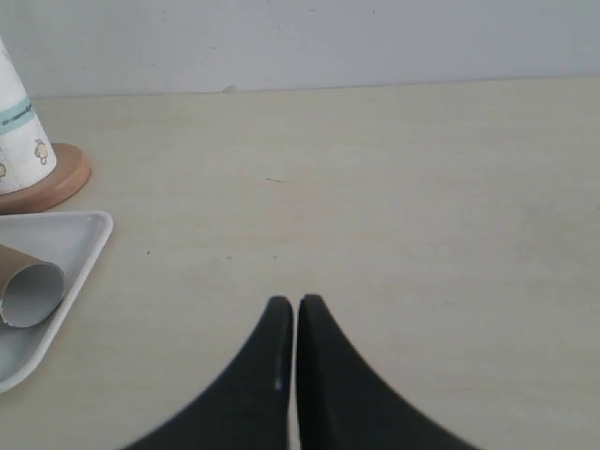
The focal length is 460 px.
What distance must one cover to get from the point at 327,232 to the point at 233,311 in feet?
0.367

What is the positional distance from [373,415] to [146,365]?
287 millimetres

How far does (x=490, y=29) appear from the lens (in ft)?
1.951

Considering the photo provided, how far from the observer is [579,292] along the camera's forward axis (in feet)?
1.085

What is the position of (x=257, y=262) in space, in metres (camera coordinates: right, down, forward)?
(-0.035, 0.048, 0.387)

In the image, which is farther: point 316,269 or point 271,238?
point 271,238

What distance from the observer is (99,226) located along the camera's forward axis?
44.4 cm

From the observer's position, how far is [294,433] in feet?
0.883

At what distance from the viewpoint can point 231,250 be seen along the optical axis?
0.404 meters

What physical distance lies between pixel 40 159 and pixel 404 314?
40.4cm

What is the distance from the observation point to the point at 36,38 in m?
0.683

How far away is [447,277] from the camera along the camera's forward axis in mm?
355

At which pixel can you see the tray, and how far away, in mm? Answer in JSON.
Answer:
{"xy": [82, 232], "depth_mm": 444}

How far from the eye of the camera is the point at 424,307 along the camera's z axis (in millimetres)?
333

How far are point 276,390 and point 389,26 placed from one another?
607 millimetres

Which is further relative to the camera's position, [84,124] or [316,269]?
[84,124]

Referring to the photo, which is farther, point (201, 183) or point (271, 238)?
point (201, 183)

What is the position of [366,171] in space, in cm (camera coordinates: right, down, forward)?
(7.1, -3.6, 48.5)
